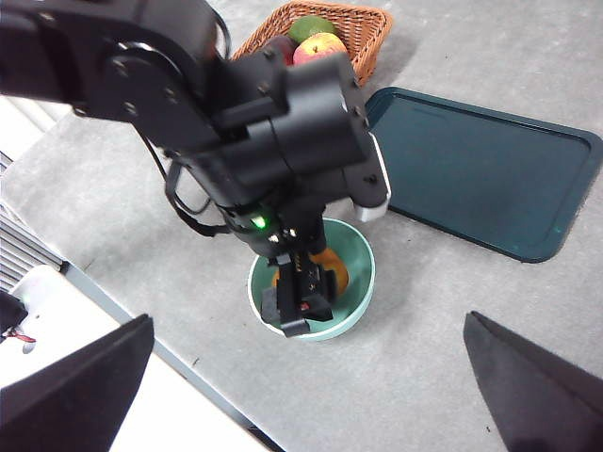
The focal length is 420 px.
Query: How far left/right must the TCP travel to sit in line with the dark tray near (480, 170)? Measure in centimeters. Tell me briefly.
Result: Roughly 18.2 centimeters right for the dark tray.
Query: Robot, how far forward along the tool axis is the dark tray from your fingertips? Measure in centimeters. Tell me briefly.
Result: 33.8 centimeters along the approach axis.
